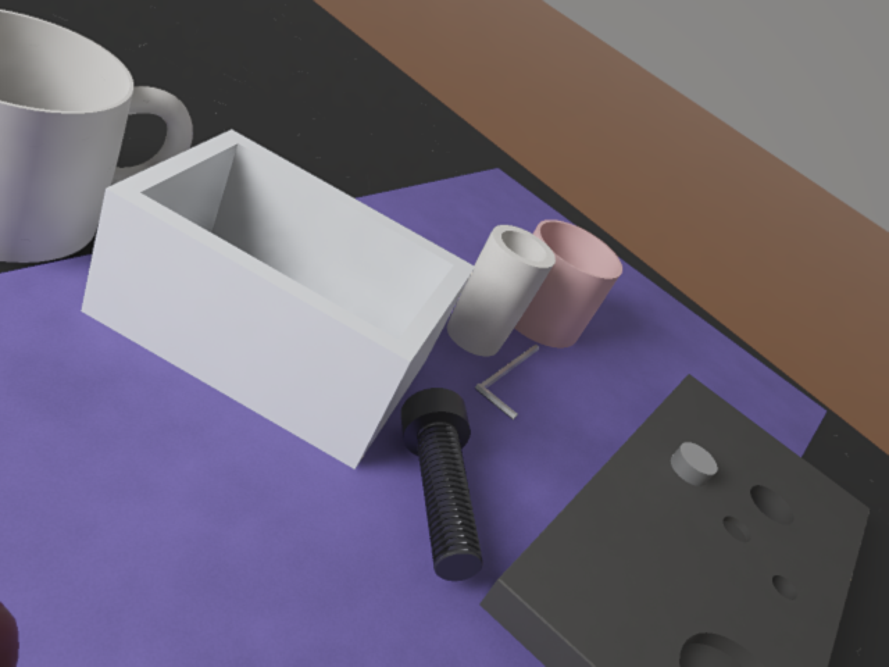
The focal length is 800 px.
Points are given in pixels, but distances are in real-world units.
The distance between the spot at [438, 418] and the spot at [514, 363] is 9.0 centimeters.
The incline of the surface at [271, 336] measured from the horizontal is 90°.
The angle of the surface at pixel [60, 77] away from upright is 1°.
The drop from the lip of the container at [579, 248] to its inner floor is 3.7 centimeters.
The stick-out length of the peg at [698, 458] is 0.8 centimeters.
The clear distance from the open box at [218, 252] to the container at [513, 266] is 2.4 centimeters.
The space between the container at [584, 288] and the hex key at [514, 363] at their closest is 0.7 centimeters.
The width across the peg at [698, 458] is 1.7 centimeters.
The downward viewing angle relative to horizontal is 33°.
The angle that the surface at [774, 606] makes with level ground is 0°.
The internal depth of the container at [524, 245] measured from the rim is 5.0 centimeters.
